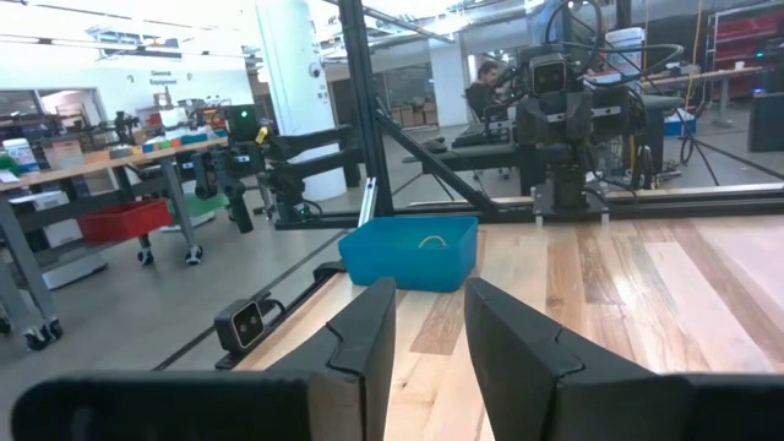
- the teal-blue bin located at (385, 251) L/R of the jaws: left
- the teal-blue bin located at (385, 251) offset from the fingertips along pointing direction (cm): 39.1
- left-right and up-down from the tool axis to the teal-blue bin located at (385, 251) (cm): left: 2.4 / down: 16.8
